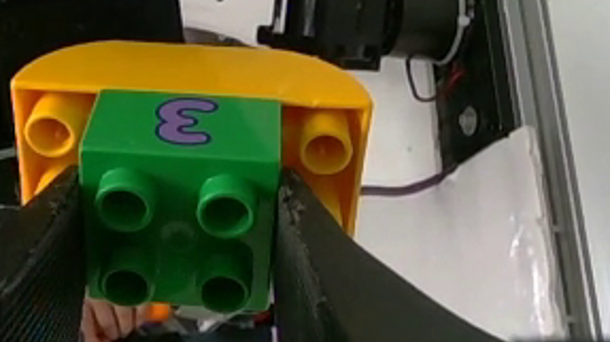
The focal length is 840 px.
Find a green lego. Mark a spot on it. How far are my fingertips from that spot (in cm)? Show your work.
Where the fingertips would meet: at (184, 177), depth: about 14.9 cm
Green lego: at (179, 168), depth: about 13.0 cm
Ahead = object depth - fingertip depth = 13.0 - 14.9 = -1.9 cm
Right of the fingertips: about 0.0 cm
Down from the fingertips: about -0.3 cm
Total distance = sqrt(ahead^2 + right^2 + down^2) = sqrt((-1.9)^2 + 0.0^2 + (-0.3)^2) = 1.9 cm
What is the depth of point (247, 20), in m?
0.553
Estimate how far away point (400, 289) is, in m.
0.090
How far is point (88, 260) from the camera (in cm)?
13.6
